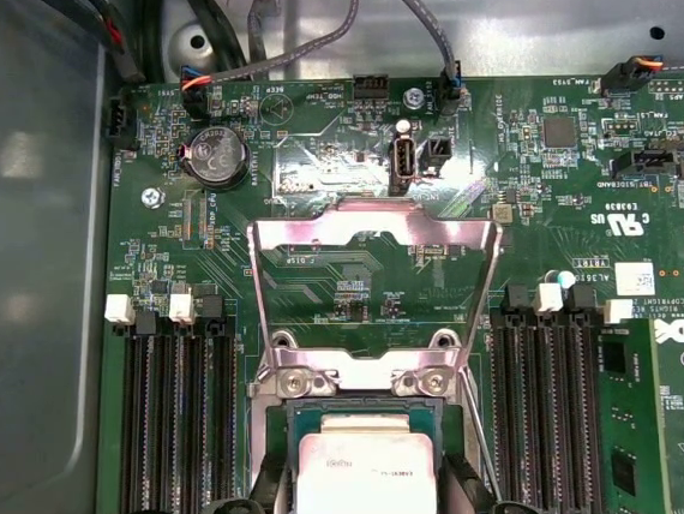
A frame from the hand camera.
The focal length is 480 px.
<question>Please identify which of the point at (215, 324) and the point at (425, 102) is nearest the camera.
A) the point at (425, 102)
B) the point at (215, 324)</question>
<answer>B)</answer>
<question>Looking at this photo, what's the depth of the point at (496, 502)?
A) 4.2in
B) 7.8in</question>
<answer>A)</answer>
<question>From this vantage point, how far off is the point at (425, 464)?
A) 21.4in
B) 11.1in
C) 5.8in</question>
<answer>C)</answer>
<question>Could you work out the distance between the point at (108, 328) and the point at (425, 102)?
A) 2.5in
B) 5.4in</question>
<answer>B)</answer>
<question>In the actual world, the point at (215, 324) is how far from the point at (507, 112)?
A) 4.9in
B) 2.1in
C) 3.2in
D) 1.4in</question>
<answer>A)</answer>
